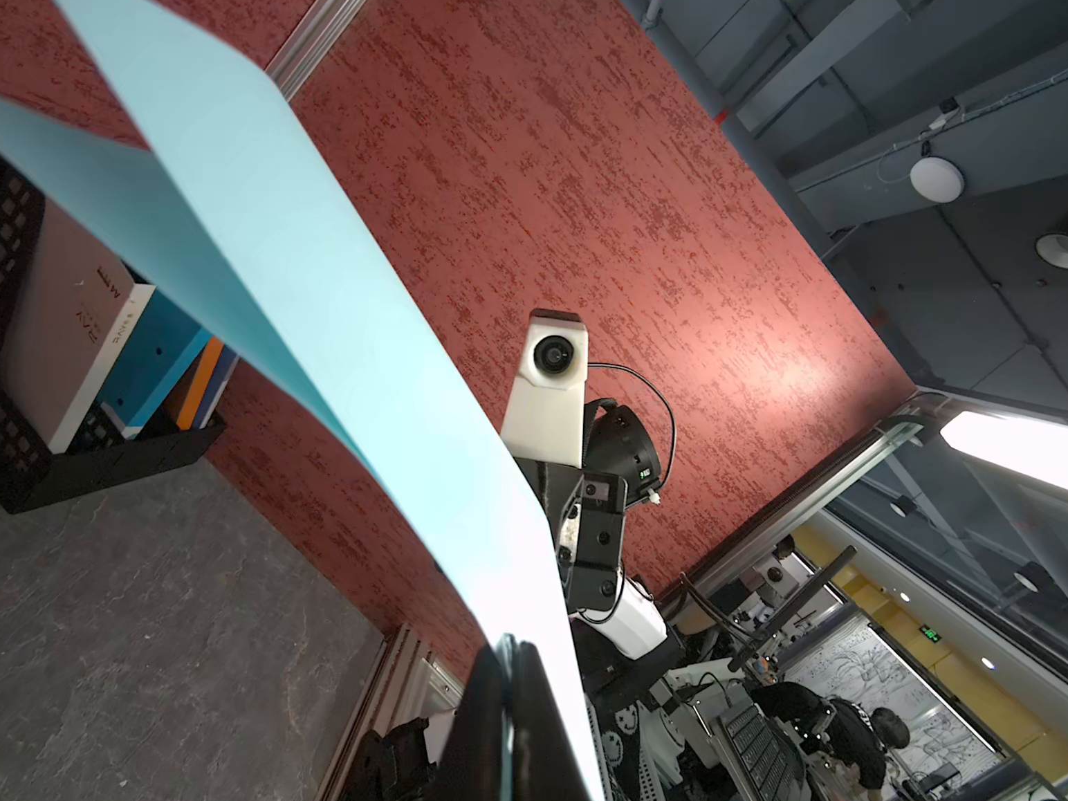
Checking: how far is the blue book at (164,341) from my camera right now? In camera coordinates, the blue book at (164,341) has a depth of 55.6cm.
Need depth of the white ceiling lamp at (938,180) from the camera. From the lens, the white ceiling lamp at (938,180) is about 224.3cm away.
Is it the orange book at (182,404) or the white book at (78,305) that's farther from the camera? Between the orange book at (182,404) and the white book at (78,305), the object deeper in the scene is the orange book.
